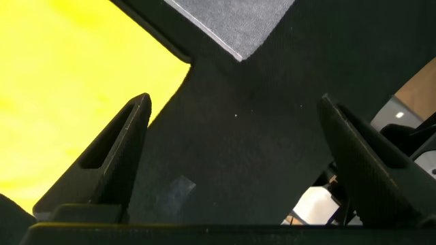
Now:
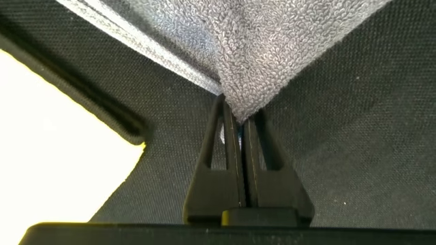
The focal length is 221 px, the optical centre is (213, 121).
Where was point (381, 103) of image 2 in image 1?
[301, 40]
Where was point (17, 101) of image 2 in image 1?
[124, 47]
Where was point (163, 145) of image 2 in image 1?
[200, 68]
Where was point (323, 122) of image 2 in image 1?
[277, 51]
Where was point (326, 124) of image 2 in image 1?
[279, 52]
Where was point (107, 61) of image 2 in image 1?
[176, 24]
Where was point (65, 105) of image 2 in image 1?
[150, 47]
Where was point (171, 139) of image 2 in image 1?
[204, 64]
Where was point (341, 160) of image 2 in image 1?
[289, 72]
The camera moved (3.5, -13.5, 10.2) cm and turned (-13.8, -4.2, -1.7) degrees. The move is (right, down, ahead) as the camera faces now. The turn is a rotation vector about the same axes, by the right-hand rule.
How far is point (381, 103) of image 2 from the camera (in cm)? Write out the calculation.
Same point in image 1: (301, 40)
Lens distortion: small
With the camera's turn undone = (301, 40) rotated by (13.8, 4.2, 1.7) degrees = (337, -29)
Shift in y = -29 - 103 = -132 px
Pixels from centre = -29 - 121 = -150 px
Depth = (focal length · move down - pixels from centre · move ahead) / shift = (221 · (-13.5) - (-150) · 10.2) / (-132) = (-2983.5 - (-1530)) / (-132) = -1453.5 / (-132) = 11.0 cm
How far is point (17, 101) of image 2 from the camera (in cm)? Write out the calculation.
Same point in image 1: (124, 47)
Lens distortion: small
With the camera's turn undone = (124, 47) rotated by (13.8, 4.2, 1.7) degrees = (136, -18)
Shift in x = 136 - 17 = 119 px
Pixels from centre = 136 - 213 = -77 px
Depth = (focal length · move right - pixels from centre · move ahead) / shift = (221 · 3.5 - (-77) · 10.2) / 119 = (773.5 - (-785.4)) / 119 = 1558.9 / 119 = 13.1 cm
